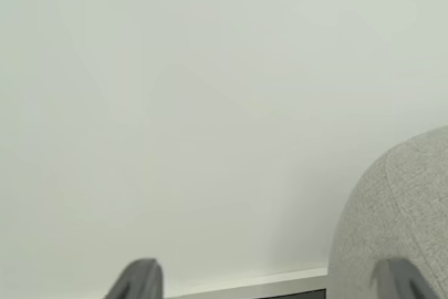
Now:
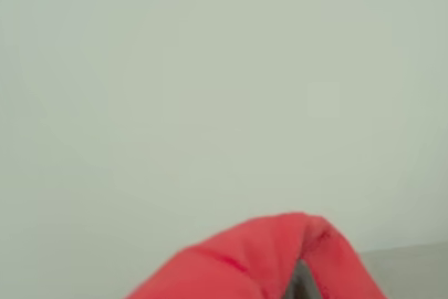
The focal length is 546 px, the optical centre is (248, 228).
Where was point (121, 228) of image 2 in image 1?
[312, 88]
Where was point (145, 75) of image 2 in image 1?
out of view
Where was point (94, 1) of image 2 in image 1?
out of view
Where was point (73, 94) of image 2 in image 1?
out of view
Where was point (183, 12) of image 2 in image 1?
out of view
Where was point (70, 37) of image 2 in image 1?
out of view
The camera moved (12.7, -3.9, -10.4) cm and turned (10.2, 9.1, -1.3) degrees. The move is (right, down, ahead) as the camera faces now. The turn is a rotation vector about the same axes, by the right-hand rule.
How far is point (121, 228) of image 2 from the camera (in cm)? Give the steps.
In image 1: (312, 88)
Lens distortion: small
Without the rotation = (312, 88) rotated by (-10.2, -9.1, 1.3) degrees = (226, 189)
Disparity in x = 226 − 121 = 105 px
Pixels from centre = 226 − 248 = -22 px
Depth = (focal length × move right − pixels from centre × move ahead) / disparity = (546 × 12.7 − (-22) × (-10.4)) / 105 = (6934.2 − 228.8) / 105 = 6705.4 / 105 = 63.9 cm
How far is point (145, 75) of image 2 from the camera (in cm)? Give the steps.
In image 1: out of view, so can't triangulate
Estimated depth ≈ 56.3 cm
